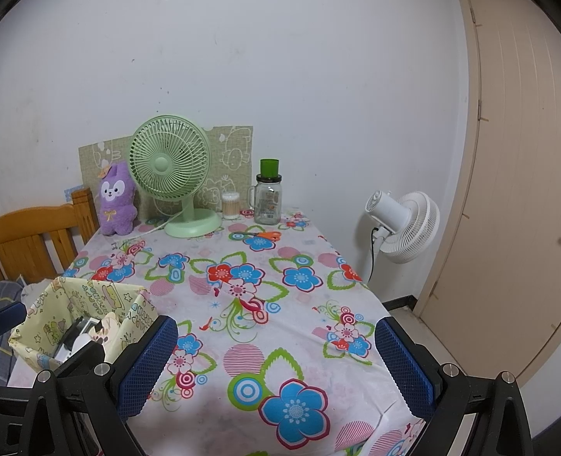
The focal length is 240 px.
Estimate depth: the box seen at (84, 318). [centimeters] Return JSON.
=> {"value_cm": 27.5}
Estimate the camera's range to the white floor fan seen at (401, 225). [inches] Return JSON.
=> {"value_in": 30.4}
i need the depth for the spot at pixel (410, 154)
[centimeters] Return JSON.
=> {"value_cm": 88.6}
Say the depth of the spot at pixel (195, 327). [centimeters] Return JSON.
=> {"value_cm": 33.7}
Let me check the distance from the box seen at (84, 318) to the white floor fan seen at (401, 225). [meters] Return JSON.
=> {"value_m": 0.921}
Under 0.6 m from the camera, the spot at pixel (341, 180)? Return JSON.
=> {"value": false}
